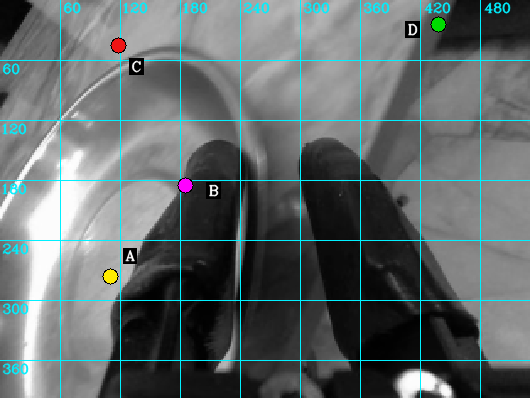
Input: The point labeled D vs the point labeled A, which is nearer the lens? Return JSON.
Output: {"result": "point labeled D"}
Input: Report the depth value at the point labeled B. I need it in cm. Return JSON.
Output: {"result_cm": 7.4}
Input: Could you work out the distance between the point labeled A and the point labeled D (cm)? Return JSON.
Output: {"result_cm": 18.6}
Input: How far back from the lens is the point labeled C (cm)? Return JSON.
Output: {"result_cm": 32.9}
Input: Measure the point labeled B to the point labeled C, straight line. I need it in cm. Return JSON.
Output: {"result_cm": 32.0}
